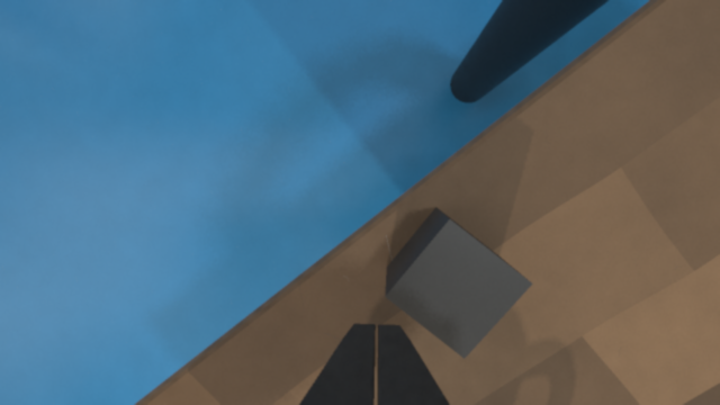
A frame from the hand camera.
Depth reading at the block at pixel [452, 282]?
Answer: 5 in
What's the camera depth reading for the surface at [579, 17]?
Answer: 14 in
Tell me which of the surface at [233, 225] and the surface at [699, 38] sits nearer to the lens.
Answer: the surface at [699, 38]
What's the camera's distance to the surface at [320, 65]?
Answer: 33 in
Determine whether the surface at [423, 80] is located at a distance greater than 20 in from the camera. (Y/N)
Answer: Y
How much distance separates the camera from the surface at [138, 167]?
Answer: 36 in
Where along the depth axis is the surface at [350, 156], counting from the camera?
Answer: 33 in
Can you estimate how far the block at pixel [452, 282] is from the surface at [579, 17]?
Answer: 15 in
